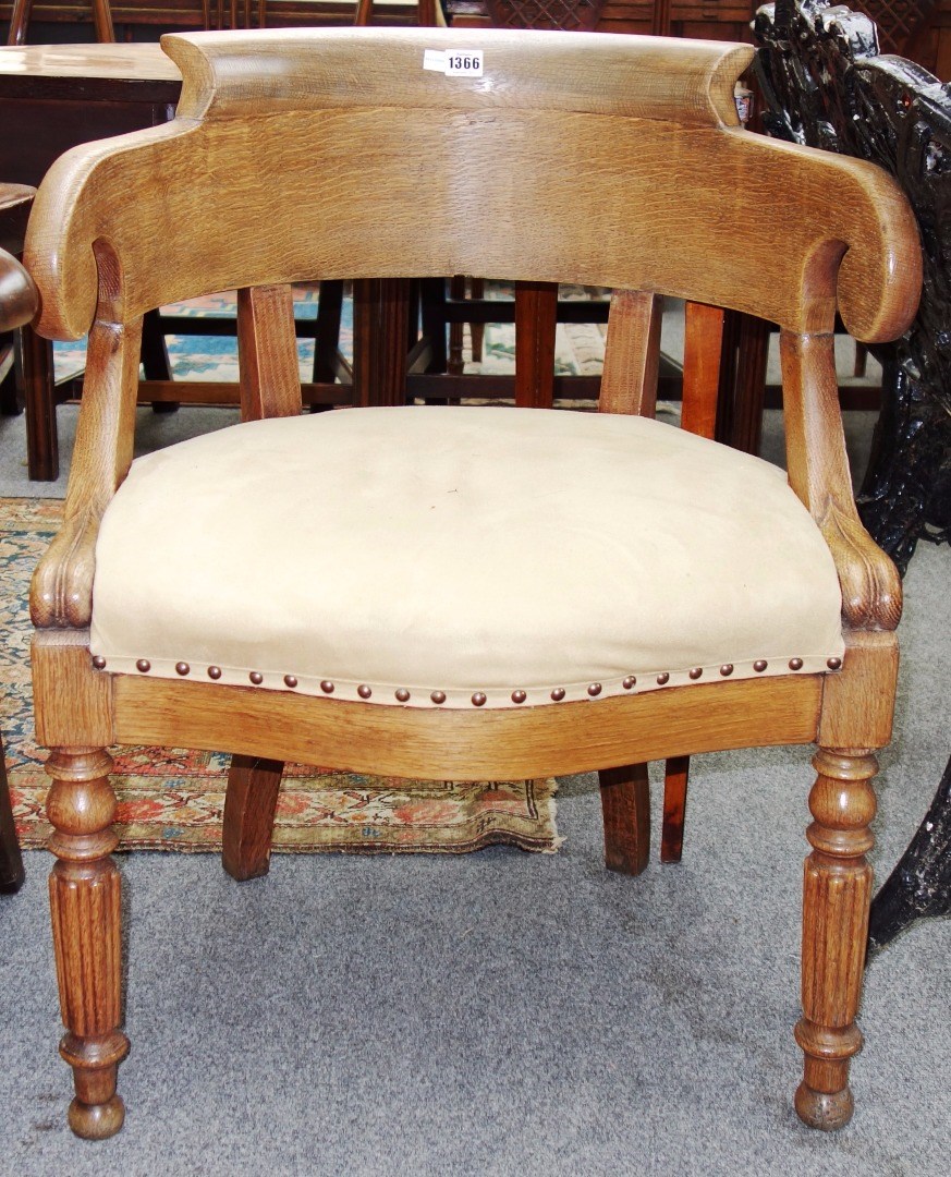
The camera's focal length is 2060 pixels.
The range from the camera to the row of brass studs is 4.5 feet.
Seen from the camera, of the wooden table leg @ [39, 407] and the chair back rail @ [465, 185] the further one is the wooden table leg.
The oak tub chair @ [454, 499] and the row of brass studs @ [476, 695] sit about 0.5 feet from each other.
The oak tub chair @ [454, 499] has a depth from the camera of 4.7 feet.
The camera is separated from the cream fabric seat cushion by 4.4 feet.
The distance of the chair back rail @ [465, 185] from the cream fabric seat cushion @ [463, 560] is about 1.4 feet.
